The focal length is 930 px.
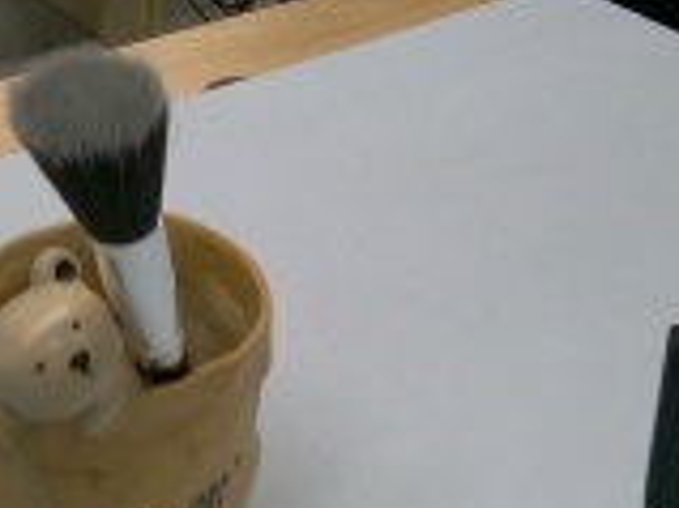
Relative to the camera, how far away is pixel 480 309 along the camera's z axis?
0.36 metres

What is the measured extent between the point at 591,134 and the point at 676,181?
4.9 cm

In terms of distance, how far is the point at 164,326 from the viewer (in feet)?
0.62

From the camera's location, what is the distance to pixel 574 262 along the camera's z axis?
0.39 meters

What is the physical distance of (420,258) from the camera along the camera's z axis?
378 mm

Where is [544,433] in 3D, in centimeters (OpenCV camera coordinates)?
(6.6, 5.9, 31.1)

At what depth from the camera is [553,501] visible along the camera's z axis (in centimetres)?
28.8

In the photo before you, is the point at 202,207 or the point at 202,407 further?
the point at 202,207

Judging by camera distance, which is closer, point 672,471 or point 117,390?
point 672,471

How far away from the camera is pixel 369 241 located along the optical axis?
1.257 ft

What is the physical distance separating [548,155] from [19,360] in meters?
0.34

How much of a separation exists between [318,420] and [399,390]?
33mm

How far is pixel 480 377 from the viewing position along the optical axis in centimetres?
32.8

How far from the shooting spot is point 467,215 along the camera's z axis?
1.333 ft

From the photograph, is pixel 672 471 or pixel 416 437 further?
pixel 416 437

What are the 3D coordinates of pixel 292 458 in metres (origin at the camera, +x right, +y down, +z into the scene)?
(-0.015, 0.064, 0.285)

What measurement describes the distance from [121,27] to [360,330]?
1.59 metres

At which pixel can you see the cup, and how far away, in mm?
(117, 437), 193 mm

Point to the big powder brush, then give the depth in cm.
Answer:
(104, 181), 14.2 cm
